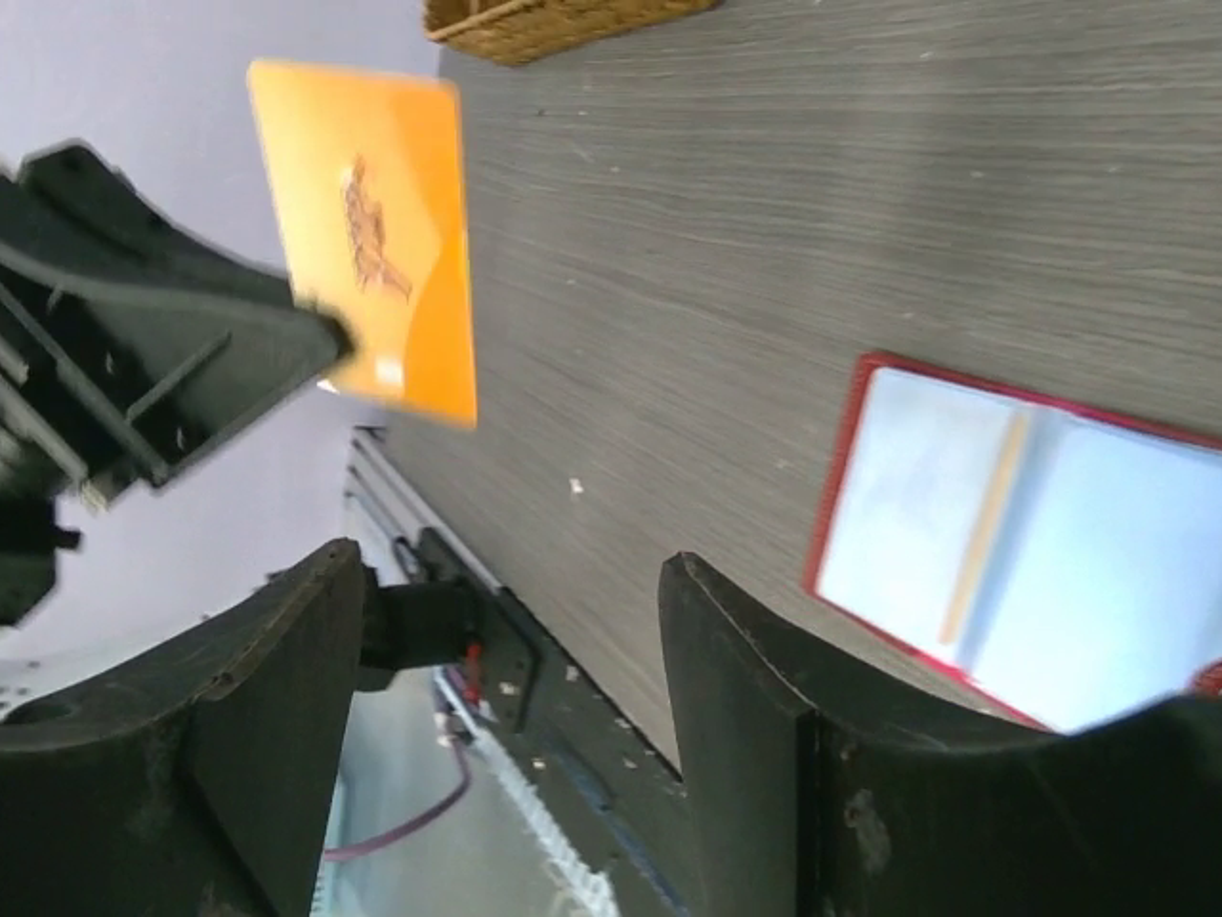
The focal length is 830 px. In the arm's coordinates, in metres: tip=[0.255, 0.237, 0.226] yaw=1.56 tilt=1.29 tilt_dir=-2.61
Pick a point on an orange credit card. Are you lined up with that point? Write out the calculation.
Orange credit card: at (358, 128)
Spot straight below the gripper: (1096, 546)
Error right in the image ≈ -0.035 m
Error up in the image ≈ 0.091 m
Image right, in the arm's axes = (cos(yaw), sin(yaw)) = (cos(1.56), sin(1.56)) = (0.011, 1.000)
Image up, in the arm's axes = (-sin(yaw), cos(yaw)) = (-1.000, 0.011)
Move = error right × image right + error up × image up = -0.035 × (0.011, 1.000) + 0.091 × (-1.000, 0.011) = (-0.091, -0.034) m
Target = tip + move = (0.255, 0.237) + (-0.091, -0.034) = (0.164, 0.203) m
Distance to move = √((-0.091)² + (-0.034)²) = 0.097 m
Lined up (within 0.02 m)? 0.097 ≥ 0.02, so no
